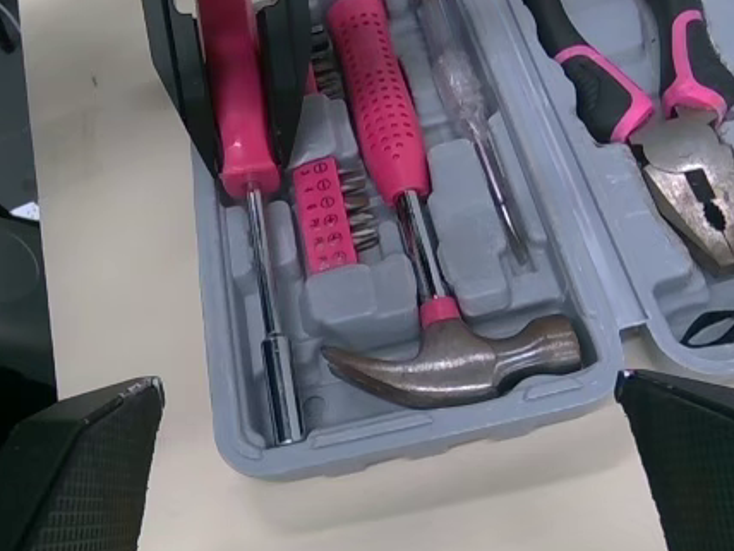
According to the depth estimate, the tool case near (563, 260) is 8 inches from the camera.
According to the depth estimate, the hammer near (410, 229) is 9 inches from the camera.
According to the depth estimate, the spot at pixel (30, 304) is 15 inches from the camera.
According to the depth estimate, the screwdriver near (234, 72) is 9 inches from the camera.
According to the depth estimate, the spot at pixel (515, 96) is 9 inches from the camera.
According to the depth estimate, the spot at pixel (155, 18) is 8 inches from the camera.
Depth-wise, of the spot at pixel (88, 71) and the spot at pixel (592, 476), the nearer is the spot at pixel (592, 476).
